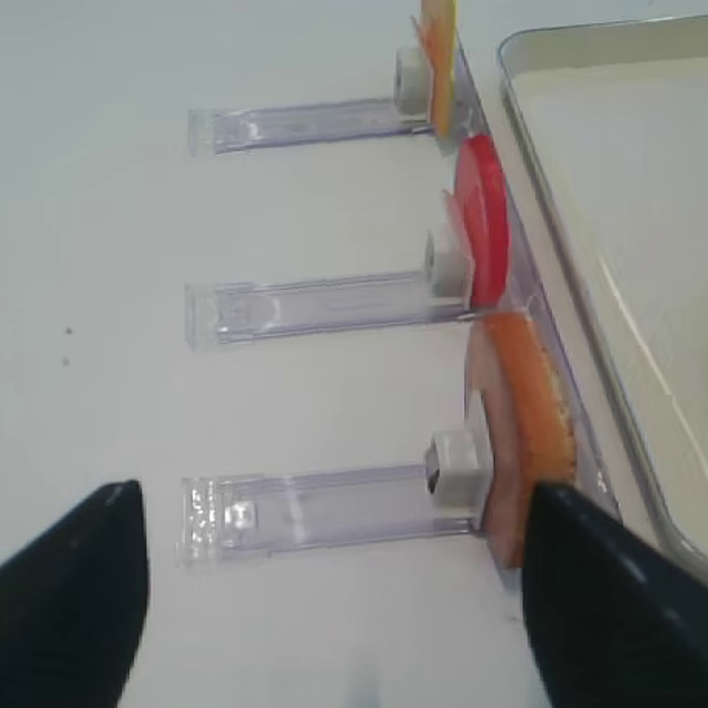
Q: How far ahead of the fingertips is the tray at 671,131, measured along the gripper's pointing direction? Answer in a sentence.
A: Measured along the approach axis, the fingertips are short of the tray at 671,131 by 14.8 inches.
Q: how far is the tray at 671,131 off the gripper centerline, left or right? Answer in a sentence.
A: With respect to the gripper tips, the lateral displacement of the tray at 671,131 is 8.4 inches to the right.
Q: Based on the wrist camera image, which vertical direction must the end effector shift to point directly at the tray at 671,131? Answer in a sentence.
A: Per the wrist feed, pointing the jaws at the tray at 671,131 needs a move up.
